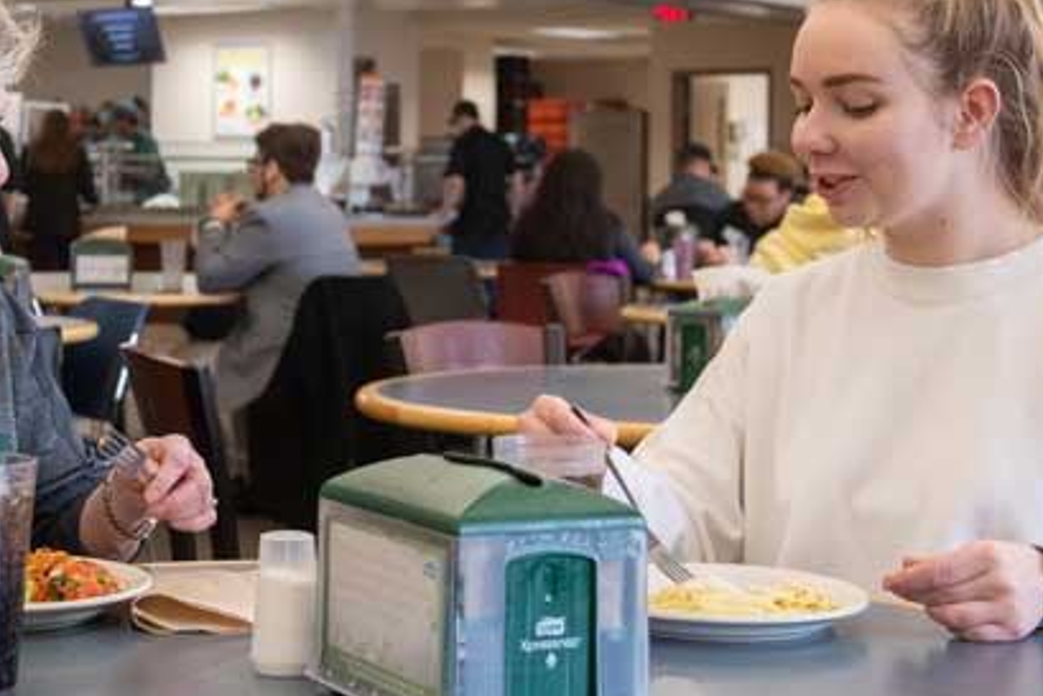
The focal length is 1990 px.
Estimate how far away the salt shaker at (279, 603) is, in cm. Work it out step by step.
Opposite edges: (287, 530), (280, 677)
Real span ≈ 10.6 cm
Span in pixels = √((287 - 280)² + (677 - 530)²) = 147 px
Distance = focal length · real span / span in pixels = 1990 · 10.6 / 147 = 143.5 cm
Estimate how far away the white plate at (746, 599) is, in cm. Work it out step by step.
Opposite edges: (649, 600), (867, 609)
Real span ≈ 16.7 cm
Span in pixels = √((867 - 649)² + (609 - 600)²) = 218 px
Distance = focal length · real span / span in pixels = 1990 · 16.7 / 218 = 152.4 cm
